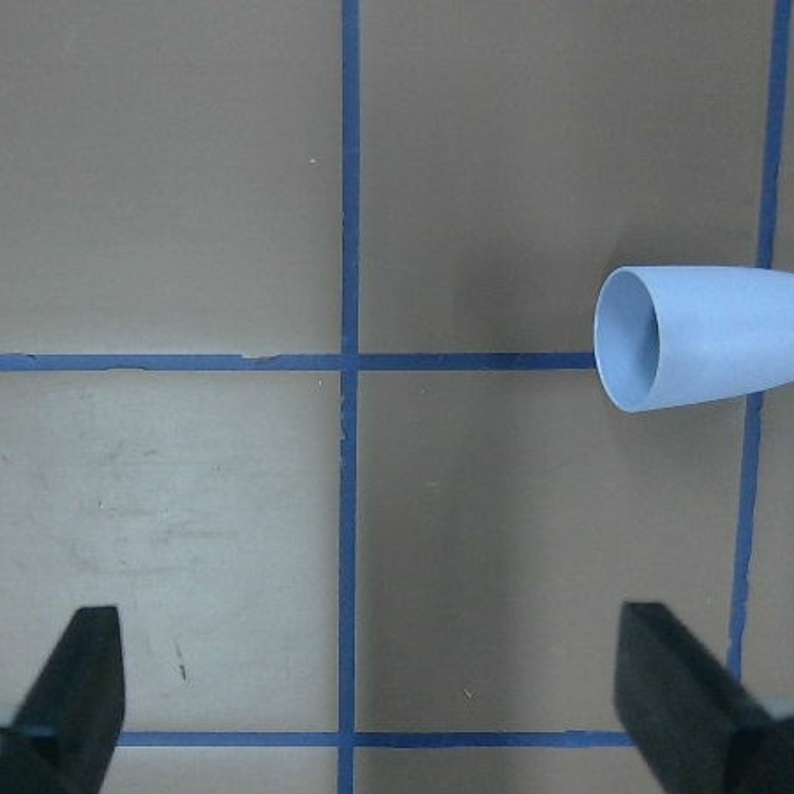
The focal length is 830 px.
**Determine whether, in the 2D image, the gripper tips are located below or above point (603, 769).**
above

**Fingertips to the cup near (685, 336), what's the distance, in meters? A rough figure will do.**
0.32 meters

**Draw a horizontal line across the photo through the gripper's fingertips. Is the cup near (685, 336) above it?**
yes

